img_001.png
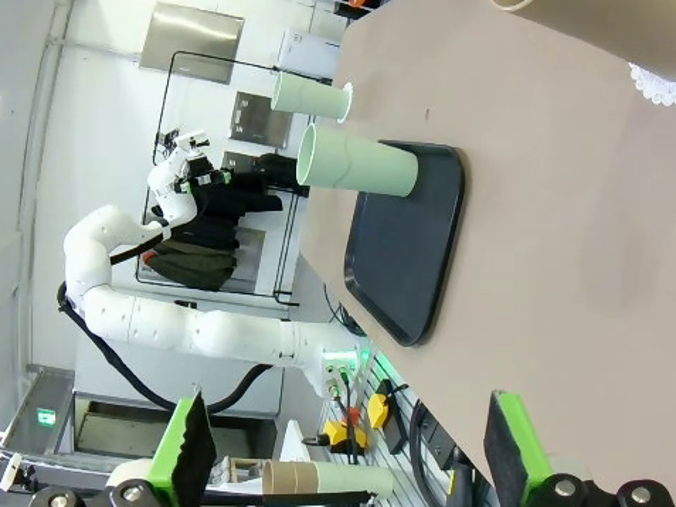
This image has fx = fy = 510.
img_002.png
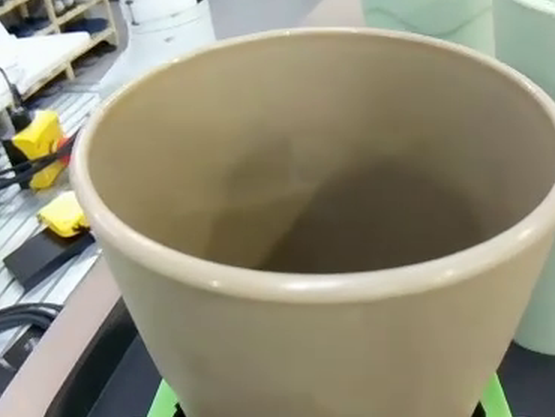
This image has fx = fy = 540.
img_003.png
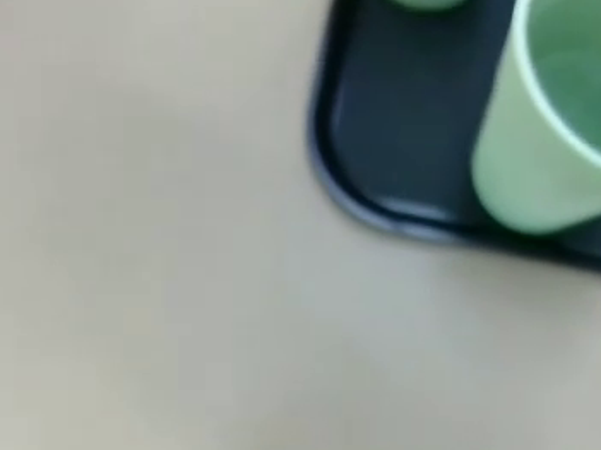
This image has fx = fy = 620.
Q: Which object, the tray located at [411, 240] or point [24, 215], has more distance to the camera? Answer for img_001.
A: point [24, 215]
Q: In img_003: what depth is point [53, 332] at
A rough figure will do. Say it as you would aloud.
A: one foot
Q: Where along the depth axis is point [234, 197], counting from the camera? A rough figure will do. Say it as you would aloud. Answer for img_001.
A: fourteen feet
